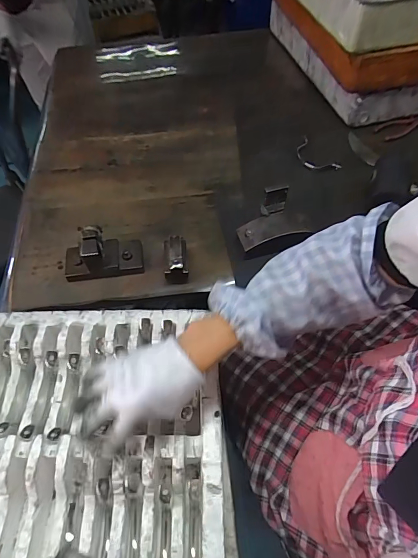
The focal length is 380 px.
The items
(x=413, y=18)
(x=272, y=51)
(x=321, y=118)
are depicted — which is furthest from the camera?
(x=272, y=51)

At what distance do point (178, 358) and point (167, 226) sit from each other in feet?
1.202

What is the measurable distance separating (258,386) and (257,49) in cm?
94.4

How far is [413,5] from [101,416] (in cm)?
84.5

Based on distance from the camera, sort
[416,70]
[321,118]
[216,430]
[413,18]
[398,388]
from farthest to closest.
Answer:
[321,118]
[416,70]
[413,18]
[216,430]
[398,388]

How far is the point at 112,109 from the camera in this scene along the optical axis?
3.045 feet

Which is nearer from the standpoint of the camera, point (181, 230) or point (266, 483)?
point (266, 483)

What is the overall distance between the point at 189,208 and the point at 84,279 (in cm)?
24.4

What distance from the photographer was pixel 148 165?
82.3cm

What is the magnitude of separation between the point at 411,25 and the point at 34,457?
932mm

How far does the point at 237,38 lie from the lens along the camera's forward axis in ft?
3.606

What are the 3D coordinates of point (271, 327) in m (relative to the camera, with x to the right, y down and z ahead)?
(0.071, 0.055, 0.432)

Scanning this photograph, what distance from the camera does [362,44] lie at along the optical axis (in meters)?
0.712

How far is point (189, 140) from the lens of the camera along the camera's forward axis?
2.839 ft

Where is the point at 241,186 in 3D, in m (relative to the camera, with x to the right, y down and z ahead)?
(0.067, -0.191, 0.787)

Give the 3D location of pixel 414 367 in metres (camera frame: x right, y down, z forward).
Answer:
(0.177, 0.077, 0.327)

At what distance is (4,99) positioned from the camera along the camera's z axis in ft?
4.566

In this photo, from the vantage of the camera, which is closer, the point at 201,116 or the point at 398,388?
the point at 398,388

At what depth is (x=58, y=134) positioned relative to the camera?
0.892 meters

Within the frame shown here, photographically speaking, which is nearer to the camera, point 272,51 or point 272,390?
point 272,390

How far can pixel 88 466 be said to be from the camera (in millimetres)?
445

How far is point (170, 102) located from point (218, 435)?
775 mm

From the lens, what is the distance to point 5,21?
1.070 metres
